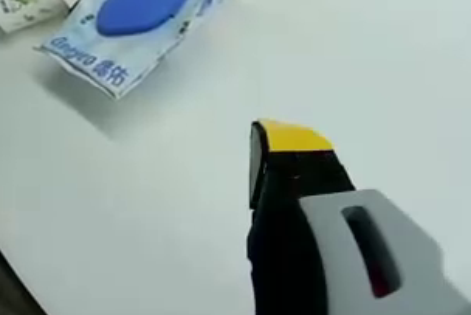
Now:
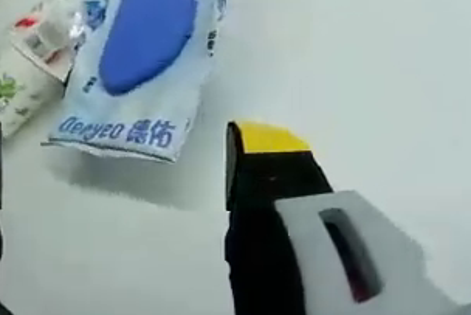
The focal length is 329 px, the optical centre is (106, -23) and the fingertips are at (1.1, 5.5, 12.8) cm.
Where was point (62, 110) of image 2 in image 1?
[59, 29]
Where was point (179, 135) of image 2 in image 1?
[129, 82]
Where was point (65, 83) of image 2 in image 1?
[71, 9]
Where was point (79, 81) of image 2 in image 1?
[81, 13]
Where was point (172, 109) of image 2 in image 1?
[133, 62]
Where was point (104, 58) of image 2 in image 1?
[105, 4]
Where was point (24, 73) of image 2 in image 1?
out of view
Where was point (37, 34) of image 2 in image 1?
out of view
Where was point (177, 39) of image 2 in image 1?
[162, 15]
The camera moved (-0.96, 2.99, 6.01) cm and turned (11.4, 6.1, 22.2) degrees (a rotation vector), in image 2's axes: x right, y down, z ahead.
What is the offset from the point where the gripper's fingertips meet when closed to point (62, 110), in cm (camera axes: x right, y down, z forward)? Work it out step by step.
Match in image 1: (59, 29)
Lens distortion: too large to triangulate
Depth ≈ 23.4 cm
Right of the camera ≈ -3.3 cm
Down from the camera ≈ 10.2 cm
From the fingertips = (right, down, depth) - fingertips = (-3.3, 10.2, 23.4) - (1.1, 5.5, 12.8) = (-4.4, 4.7, 10.6) cm
Between the fingers? no
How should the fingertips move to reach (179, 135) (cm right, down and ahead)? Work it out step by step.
Match in image 1: (129, 82)
Lens distortion: too large to triangulate
Depth ≈ 16.2 cm
Right of the camera ≈ 4.0 cm
Down from the camera ≈ 8.7 cm
From the fingertips = (right, down, depth) - fingertips = (4.0, 8.7, 16.2) - (1.1, 5.5, 12.8) = (2.9, 3.2, 3.4) cm
Between the fingers? no
